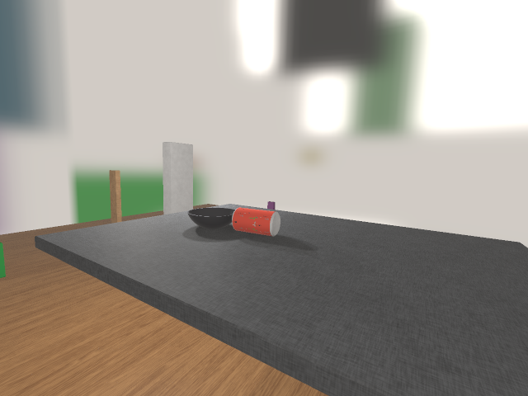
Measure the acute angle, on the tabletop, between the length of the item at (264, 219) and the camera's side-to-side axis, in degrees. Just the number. 25
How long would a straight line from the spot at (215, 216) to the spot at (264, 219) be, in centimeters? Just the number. 13.7
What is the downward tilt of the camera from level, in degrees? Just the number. 7
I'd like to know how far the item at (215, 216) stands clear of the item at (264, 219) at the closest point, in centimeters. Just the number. 0.9
